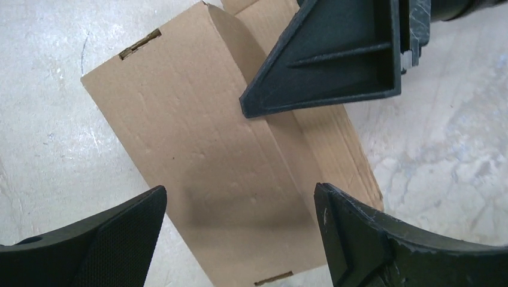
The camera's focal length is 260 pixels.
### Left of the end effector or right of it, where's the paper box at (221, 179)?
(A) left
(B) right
(A)

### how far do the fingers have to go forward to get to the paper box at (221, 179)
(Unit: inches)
0.4 in

